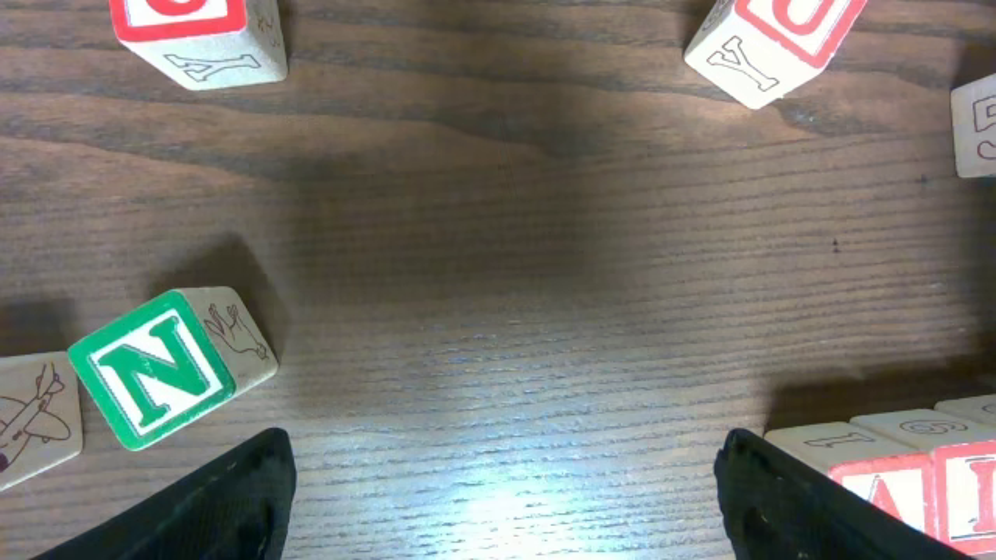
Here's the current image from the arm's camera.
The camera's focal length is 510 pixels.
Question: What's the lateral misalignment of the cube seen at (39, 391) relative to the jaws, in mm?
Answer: 120 mm to the left

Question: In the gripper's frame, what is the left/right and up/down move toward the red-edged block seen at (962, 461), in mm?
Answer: 127 mm to the right, 32 mm down

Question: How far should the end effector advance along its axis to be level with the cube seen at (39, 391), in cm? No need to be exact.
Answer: Roughly 3 cm

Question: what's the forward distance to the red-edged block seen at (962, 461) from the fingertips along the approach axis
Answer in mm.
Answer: Roughly 31 mm

